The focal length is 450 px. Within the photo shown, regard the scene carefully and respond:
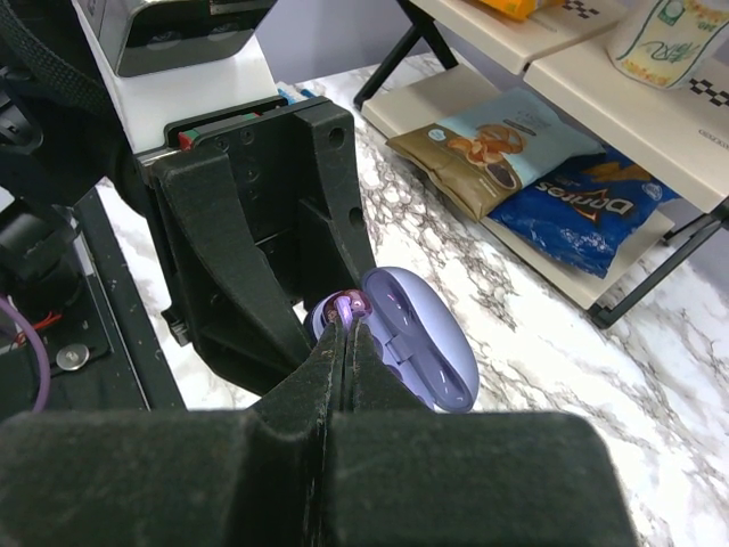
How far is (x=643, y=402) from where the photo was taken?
52.8 cm

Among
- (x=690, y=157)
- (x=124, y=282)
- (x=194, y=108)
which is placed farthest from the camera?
(x=124, y=282)

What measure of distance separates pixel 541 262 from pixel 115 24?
563mm

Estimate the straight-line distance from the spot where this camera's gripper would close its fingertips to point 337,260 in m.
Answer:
0.040

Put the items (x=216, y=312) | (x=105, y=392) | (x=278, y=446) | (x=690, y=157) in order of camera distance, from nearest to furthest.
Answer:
(x=278, y=446) → (x=216, y=312) → (x=690, y=157) → (x=105, y=392)

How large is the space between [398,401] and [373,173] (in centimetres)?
61.4

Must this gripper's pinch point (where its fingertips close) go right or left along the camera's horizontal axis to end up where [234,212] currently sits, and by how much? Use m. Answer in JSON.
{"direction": "left", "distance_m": 0.038}

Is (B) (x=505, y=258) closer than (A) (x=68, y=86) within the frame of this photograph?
No

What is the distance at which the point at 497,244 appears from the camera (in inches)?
24.84

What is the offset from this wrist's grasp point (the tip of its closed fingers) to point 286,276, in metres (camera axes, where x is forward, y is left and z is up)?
(0.054, 0.031, 0.019)

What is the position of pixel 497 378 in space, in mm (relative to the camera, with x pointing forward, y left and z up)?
(519, -151, -120)

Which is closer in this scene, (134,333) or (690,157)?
(690,157)

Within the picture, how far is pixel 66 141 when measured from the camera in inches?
8.63

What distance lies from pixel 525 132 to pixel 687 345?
36.7cm

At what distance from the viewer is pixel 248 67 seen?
15.8 cm

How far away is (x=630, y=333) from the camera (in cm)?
58.1

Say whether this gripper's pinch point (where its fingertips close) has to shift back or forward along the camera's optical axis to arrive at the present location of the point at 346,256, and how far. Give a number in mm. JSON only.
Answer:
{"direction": "forward", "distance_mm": 28}

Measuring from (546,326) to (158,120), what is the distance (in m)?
0.528

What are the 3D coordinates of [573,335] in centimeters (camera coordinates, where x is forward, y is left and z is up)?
(56.6, -26.2, -7.6)

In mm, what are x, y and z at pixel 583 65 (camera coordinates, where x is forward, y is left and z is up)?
(487, -238, 231)

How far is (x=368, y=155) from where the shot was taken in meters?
0.693

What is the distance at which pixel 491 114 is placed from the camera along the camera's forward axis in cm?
70.8

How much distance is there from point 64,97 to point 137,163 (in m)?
0.077

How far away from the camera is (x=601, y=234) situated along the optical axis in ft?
1.754

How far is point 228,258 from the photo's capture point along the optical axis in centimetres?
14.7

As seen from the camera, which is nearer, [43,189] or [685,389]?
[43,189]

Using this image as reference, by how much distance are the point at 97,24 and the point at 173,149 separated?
40 mm
